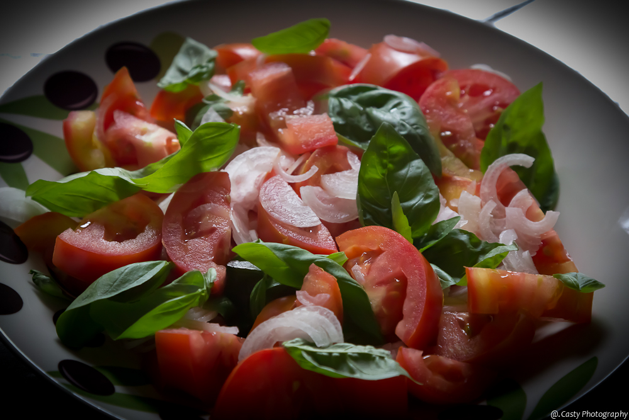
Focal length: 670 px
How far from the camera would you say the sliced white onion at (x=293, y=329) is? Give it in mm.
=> Around 230 millimeters
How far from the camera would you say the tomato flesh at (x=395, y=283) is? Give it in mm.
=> Around 250 millimeters
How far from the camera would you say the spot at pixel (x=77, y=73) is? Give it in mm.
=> Around 337 millimeters
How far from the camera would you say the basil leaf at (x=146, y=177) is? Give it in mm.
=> Around 265 millimeters
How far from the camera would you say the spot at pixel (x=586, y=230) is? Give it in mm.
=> Around 300 millimeters
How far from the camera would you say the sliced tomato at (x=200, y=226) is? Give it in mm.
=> Around 269 millimeters
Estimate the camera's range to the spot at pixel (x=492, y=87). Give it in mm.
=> Around 346 millimeters
